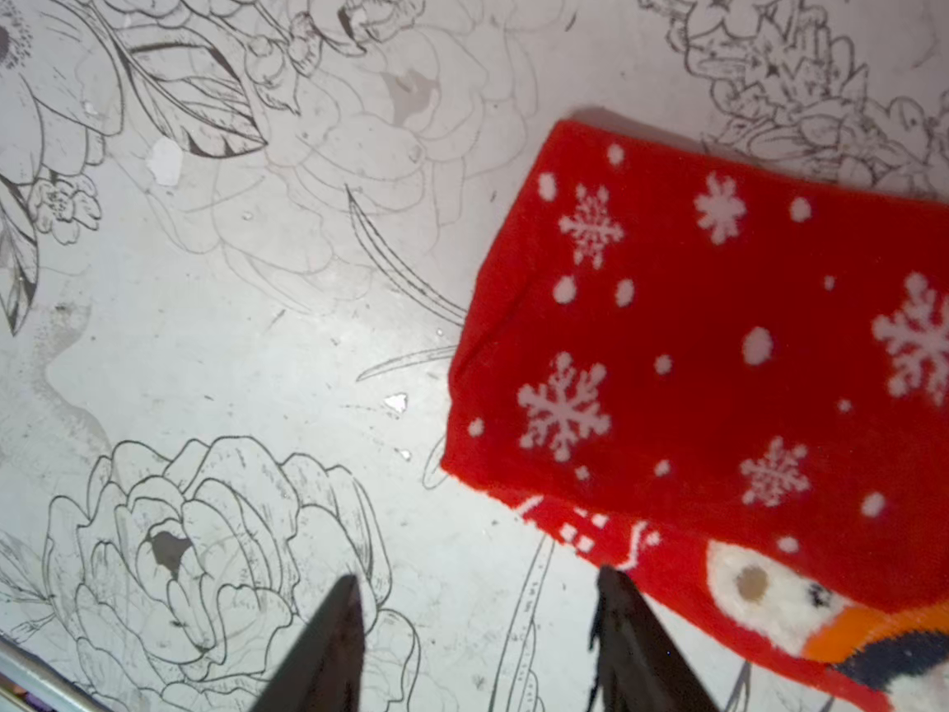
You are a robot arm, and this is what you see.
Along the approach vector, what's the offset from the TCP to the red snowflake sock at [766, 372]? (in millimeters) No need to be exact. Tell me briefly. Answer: 36 millimetres.
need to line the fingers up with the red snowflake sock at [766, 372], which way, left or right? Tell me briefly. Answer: My answer: right.
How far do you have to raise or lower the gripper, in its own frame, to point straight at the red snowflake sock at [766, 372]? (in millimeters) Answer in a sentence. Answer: It's 21 millimetres up.
